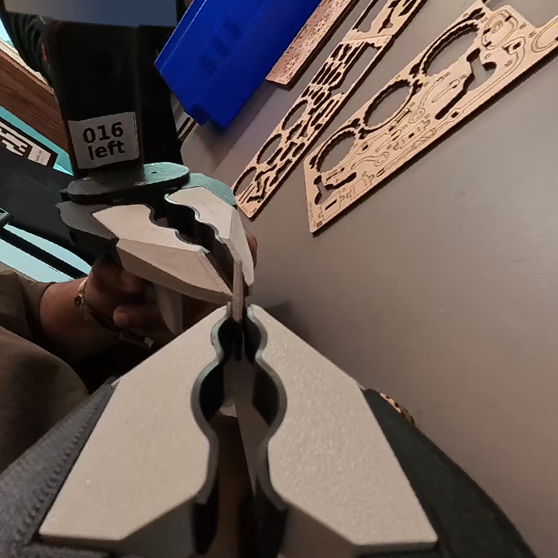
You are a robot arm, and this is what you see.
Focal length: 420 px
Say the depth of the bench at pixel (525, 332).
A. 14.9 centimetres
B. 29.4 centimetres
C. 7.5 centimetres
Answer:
A. 14.9 centimetres
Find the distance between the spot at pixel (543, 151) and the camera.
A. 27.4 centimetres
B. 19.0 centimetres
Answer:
B. 19.0 centimetres
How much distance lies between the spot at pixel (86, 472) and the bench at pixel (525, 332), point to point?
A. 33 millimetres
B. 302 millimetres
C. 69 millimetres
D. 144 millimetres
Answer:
D. 144 millimetres
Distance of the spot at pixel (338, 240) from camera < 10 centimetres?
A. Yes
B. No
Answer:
B. No
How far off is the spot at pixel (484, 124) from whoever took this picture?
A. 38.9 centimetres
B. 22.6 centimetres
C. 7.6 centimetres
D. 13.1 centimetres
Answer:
B. 22.6 centimetres
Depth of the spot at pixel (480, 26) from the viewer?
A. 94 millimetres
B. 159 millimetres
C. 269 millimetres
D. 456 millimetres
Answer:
C. 269 millimetres
